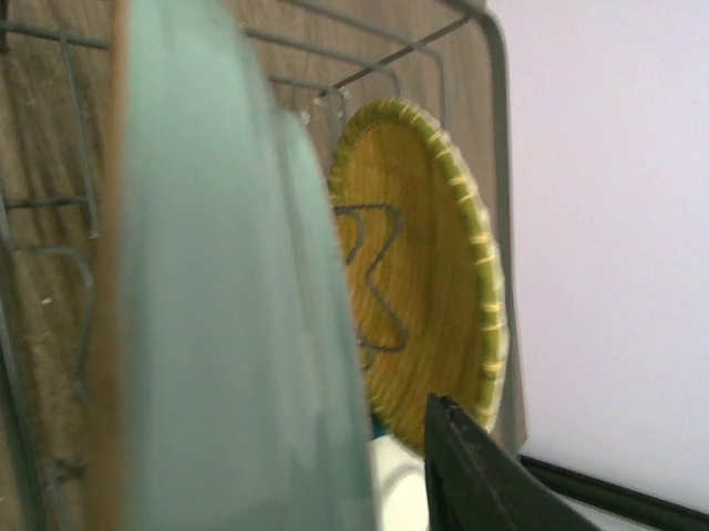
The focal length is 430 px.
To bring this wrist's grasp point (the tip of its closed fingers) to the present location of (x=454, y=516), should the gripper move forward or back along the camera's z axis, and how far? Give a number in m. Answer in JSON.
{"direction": "back", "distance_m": 0.018}

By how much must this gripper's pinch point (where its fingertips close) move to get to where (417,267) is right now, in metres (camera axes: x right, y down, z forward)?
(0.028, -0.034, 0.106)

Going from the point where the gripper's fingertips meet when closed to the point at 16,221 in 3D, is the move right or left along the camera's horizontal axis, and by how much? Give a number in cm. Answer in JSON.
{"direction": "left", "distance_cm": 13.7}

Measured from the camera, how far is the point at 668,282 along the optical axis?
47.0 centimetres

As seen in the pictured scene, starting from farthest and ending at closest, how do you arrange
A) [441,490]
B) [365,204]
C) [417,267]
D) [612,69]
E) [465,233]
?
1. [612,69]
2. [365,204]
3. [417,267]
4. [465,233]
5. [441,490]

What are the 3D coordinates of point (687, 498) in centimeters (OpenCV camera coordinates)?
(41.1, 28.6, 52.7)

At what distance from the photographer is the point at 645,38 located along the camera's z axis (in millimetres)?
420

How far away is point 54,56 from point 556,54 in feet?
1.568

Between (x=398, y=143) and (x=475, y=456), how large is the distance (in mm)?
148

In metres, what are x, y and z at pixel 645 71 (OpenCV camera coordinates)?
(0.293, -0.194, 0.428)

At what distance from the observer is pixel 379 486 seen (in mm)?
231

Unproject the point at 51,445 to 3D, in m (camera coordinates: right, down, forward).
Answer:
(-0.129, 0.077, 0.183)

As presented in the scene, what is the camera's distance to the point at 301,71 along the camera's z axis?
0.937ft

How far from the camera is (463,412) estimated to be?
81 millimetres

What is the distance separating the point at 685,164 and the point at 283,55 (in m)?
0.412

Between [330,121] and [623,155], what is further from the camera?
[623,155]

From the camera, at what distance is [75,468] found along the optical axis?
0.190m

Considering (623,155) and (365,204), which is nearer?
(365,204)

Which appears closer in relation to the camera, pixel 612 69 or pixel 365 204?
pixel 365 204

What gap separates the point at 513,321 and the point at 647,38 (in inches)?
13.78

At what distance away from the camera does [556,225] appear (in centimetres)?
52.7

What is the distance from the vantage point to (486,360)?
0.146 metres

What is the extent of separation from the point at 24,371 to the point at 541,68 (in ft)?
1.761

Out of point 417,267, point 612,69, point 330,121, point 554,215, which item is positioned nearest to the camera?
point 417,267

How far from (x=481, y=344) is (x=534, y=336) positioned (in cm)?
49.3

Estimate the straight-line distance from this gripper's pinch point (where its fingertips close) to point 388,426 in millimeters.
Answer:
154

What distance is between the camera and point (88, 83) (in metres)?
0.190
